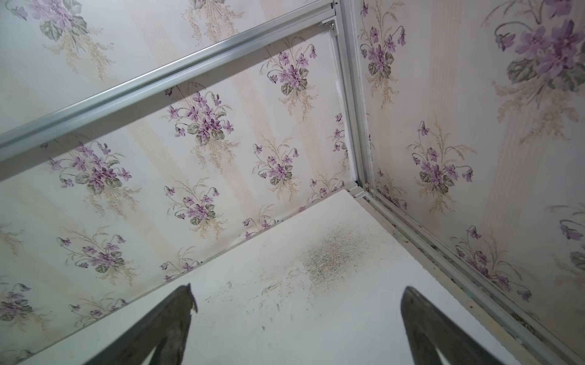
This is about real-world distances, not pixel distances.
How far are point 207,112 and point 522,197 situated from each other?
0.54m

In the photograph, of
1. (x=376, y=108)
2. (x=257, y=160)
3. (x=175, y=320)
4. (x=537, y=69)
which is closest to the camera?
(x=175, y=320)

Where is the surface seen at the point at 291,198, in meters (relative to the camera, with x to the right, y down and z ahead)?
(-0.010, 0.046, 0.591)

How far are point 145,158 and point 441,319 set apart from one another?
0.54 meters

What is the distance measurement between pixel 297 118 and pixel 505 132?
37.3 centimetres

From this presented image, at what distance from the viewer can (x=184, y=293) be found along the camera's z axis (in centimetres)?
9.1

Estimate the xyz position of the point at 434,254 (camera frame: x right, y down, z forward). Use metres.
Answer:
(0.268, 0.131, 0.394)

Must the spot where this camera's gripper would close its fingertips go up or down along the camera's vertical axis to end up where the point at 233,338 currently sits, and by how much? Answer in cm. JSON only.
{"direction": "down", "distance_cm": 21.4}

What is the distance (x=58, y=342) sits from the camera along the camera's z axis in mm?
489

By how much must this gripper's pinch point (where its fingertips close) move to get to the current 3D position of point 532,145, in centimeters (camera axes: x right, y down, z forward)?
(27.0, -8.9, 13.8)

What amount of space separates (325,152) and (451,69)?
32.3 centimetres

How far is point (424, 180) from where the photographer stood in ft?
1.35

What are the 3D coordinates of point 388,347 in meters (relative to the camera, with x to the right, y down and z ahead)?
(0.135, 0.223, 0.294)

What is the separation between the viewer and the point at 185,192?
1.632 feet

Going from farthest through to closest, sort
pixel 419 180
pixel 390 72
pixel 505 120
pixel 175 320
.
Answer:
pixel 419 180, pixel 390 72, pixel 505 120, pixel 175 320

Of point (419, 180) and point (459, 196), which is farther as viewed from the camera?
point (419, 180)

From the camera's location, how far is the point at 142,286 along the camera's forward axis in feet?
1.77

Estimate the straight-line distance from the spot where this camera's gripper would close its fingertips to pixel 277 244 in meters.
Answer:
0.42

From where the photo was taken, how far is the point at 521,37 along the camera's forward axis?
0.679ft

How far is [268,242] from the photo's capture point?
51.8 cm

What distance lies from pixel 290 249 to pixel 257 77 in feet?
1.22

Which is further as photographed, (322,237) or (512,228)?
(322,237)

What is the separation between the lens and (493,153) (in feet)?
0.90

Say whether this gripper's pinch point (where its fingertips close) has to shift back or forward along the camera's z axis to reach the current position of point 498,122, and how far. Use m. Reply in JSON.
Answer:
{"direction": "forward", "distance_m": 0.159}

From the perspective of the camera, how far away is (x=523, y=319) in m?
0.31

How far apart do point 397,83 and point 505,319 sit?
1.258 feet

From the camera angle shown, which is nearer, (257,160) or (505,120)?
(505,120)
